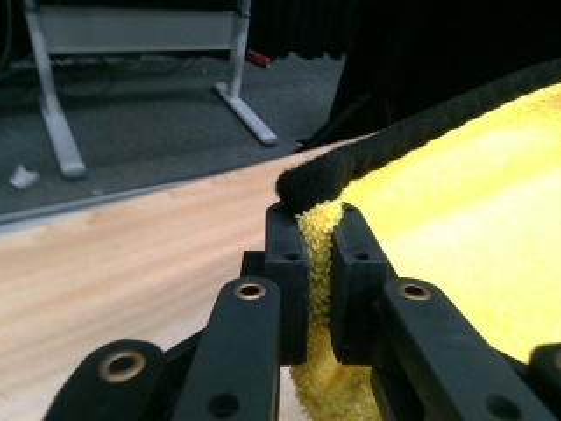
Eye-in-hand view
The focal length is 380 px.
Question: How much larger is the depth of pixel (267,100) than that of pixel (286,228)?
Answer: 174.4cm

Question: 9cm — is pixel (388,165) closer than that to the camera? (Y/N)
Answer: N

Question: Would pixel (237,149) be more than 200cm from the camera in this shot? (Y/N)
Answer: N

